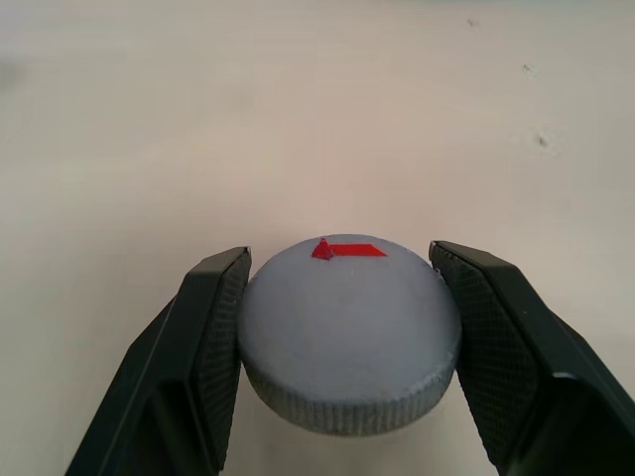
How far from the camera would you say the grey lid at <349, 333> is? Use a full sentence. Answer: The distance between the lens and the grey lid at <349, 333> is 72 millimeters.
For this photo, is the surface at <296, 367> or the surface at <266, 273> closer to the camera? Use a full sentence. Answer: Between the surface at <296, 367> and the surface at <266, 273>, the one that comes first in depth is the surface at <296, 367>.
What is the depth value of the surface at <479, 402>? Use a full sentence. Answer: The depth of the surface at <479, 402> is 73 millimeters.
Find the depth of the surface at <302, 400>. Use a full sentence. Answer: The camera sees the surface at <302, 400> at a depth of 66 millimeters.
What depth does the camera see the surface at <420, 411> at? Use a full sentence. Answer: The surface at <420, 411> appears at a camera distance of 68 millimeters.
